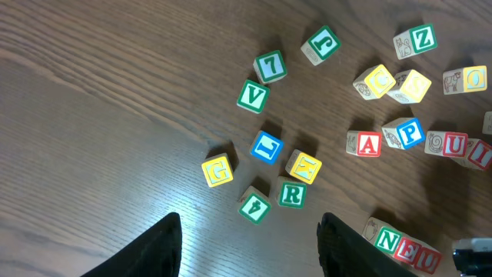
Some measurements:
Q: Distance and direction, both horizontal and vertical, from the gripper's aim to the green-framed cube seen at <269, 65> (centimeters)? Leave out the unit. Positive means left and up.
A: (-2.5, +2.2)
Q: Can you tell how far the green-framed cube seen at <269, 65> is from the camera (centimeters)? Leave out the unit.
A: 28.5
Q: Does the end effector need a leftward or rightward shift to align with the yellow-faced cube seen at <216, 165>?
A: left
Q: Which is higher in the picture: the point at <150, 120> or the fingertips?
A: the point at <150, 120>
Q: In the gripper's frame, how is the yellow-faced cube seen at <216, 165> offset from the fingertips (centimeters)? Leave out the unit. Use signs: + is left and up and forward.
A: (+3.6, -8.3, +17.6)
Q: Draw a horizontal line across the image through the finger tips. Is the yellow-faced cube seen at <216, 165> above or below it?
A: above
